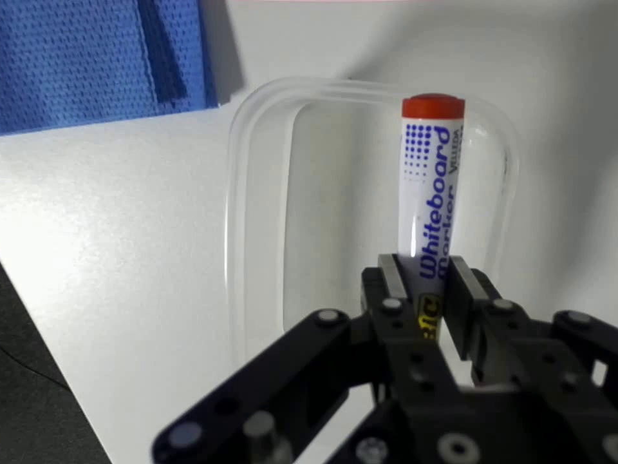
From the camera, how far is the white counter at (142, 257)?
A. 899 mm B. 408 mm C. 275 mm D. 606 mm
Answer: C
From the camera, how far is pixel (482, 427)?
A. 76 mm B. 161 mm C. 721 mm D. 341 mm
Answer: A
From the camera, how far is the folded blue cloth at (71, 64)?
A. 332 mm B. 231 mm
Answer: B
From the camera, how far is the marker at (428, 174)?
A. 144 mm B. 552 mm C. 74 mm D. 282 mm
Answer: A
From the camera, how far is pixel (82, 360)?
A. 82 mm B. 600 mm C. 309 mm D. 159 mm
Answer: C
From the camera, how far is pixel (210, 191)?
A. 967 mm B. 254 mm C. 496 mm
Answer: B
